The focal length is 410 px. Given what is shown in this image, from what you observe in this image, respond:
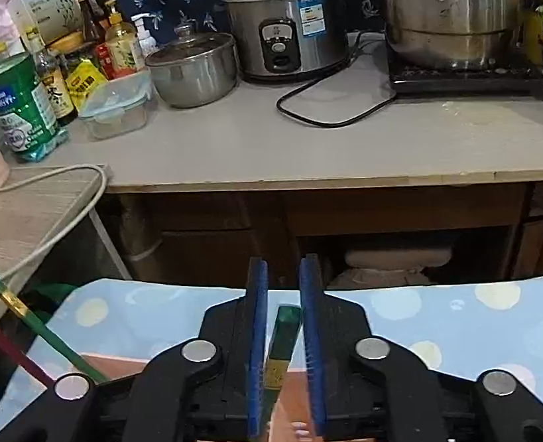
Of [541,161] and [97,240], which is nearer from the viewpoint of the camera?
[541,161]

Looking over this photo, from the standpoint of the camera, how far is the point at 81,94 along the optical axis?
87.7cm

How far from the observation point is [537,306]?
341mm

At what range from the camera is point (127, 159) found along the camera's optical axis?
2.217 ft

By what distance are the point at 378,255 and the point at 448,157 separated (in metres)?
0.546

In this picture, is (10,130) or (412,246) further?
(412,246)

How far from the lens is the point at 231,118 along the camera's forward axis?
2.384 feet

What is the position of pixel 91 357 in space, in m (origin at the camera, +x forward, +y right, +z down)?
(0.236, -0.114, 0.090)

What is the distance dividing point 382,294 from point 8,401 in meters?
0.435

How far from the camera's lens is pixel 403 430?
2.17 inches

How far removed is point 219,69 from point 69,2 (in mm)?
604

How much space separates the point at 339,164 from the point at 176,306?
28.2 centimetres

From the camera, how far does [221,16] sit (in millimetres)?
1038

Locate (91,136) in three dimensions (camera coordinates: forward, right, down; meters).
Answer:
(0.792, -0.380, -0.169)

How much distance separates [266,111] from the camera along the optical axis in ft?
2.351

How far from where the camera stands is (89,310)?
471 millimetres

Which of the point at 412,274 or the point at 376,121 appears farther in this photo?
the point at 412,274
